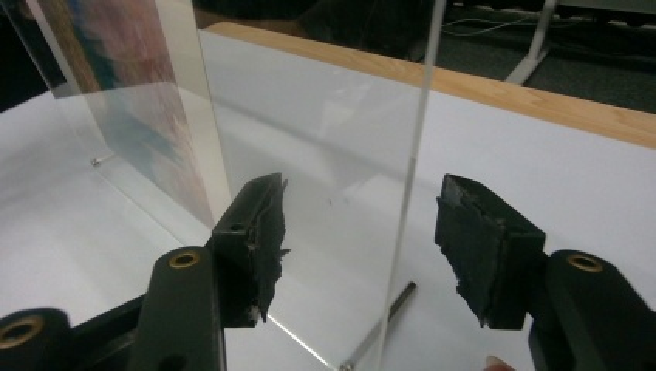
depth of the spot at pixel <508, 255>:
2.8in
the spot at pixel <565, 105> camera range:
13.6in
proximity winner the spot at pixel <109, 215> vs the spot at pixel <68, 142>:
the spot at pixel <109, 215>
